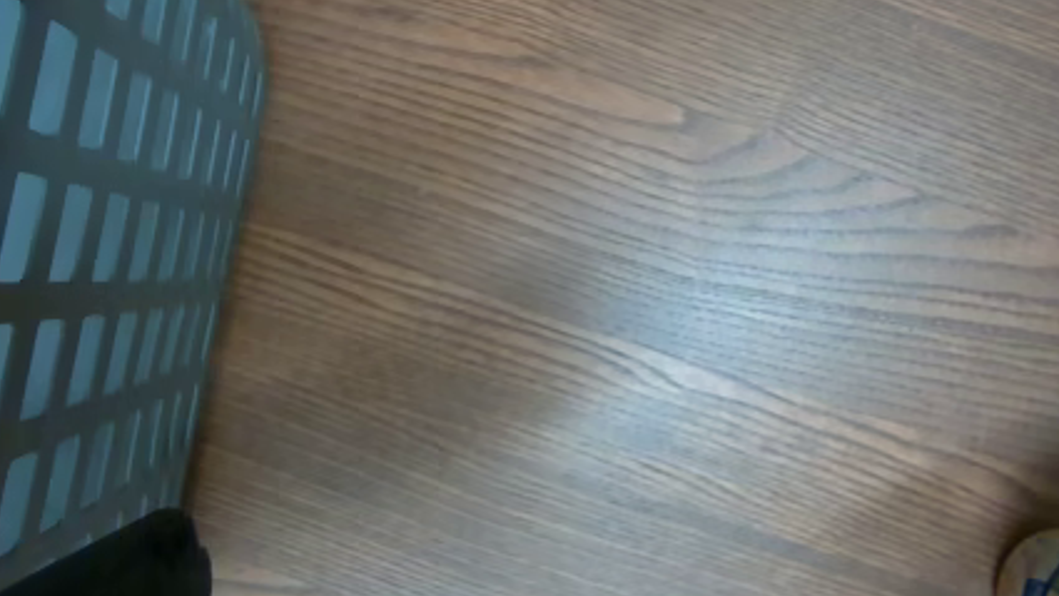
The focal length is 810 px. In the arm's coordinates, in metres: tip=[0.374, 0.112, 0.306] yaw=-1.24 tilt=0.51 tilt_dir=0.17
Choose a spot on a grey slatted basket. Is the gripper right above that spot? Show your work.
Grey slatted basket: pixel (26, 178)
Where the gripper would land: (543, 367)
Gap right in the image ~ -0.122 m
Gap up in the image ~ 0.058 m
Image right, in the arm's axes = (cos(yaw), sin(yaw)) = (cos(-1.24), sin(-1.24)) = (0.325, -0.946)
Image up, in the arm's axes = (-sin(yaw), cos(yaw)) = (0.946, 0.325)
Move = gap right * image right + gap up * image up = -0.122 * (0.325, -0.946) + 0.058 * (0.946, 0.325) = (0.015, 0.134) m
Goal = tip + move = (0.374, 0.112) + (0.015, 0.134) = (0.389, 0.246) m
Length of the move = sqrt(0.015**2 + 0.134**2) = 0.135 m
Lined up (within 0.02 m)? 0.135 >= 0.02, so no
